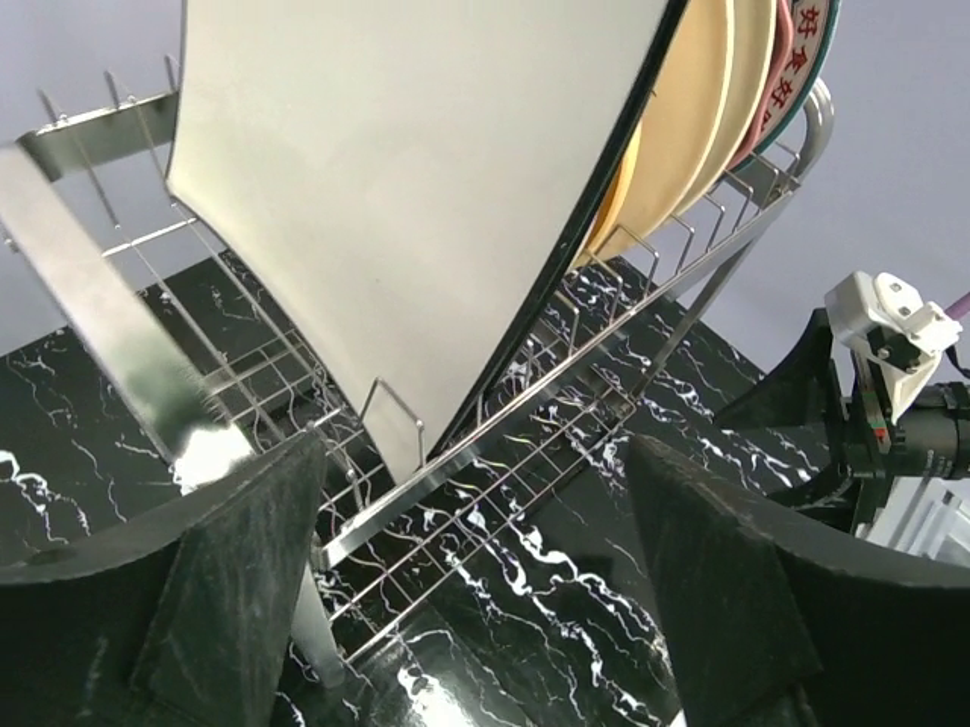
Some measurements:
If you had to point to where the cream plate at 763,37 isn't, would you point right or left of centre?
left
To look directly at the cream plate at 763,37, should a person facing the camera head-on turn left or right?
left
